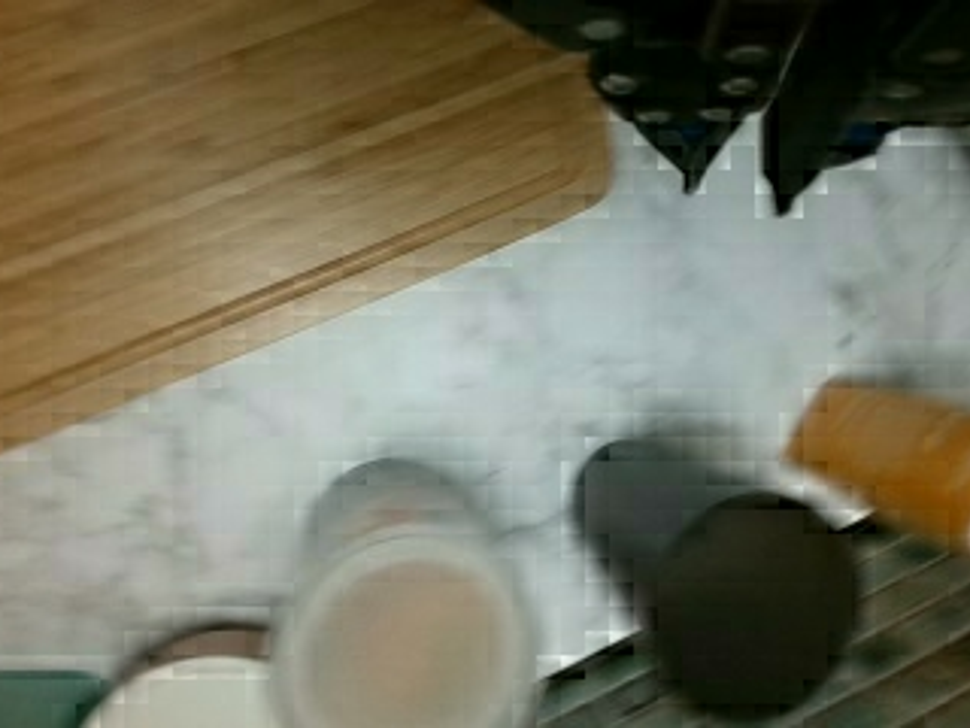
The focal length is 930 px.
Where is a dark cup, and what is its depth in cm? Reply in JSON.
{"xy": [735, 568], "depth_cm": 35.7}
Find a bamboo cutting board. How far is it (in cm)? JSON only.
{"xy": [201, 168], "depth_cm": 43.5}
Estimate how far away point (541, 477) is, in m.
0.506
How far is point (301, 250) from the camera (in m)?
0.450
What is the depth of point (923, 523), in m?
0.423
